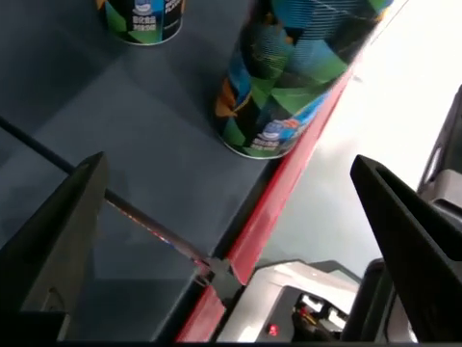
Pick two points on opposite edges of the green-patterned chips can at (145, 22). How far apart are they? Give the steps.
True size ≈ 5.7 cm
Edge pixels: (106, 22), (181, 22)
Size in the image = 181 - 106 = 75 px
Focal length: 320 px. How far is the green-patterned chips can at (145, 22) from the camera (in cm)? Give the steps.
Depth = focal length × true size / size in the image = 320 × 5.7 / 75 = 24.3 cm
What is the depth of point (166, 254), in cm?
18.7
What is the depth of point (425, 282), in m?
0.087
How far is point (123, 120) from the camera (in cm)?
22.1
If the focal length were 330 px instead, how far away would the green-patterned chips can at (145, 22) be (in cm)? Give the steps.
Depth = focal length × true size / size in the image = 330 × 5.7 / 75 = 25.1 cm
